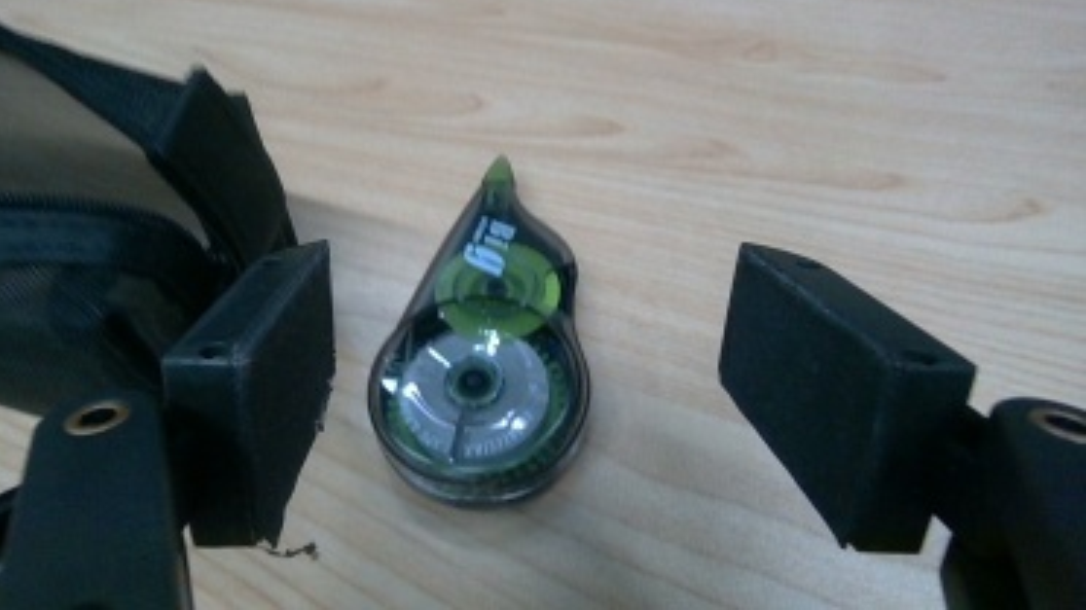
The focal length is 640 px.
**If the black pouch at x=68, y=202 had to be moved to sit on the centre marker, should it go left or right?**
right

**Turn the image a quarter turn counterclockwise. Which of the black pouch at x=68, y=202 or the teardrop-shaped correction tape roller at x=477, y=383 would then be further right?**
the teardrop-shaped correction tape roller

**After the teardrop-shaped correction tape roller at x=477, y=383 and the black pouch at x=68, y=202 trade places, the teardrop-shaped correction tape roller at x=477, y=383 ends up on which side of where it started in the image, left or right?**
left

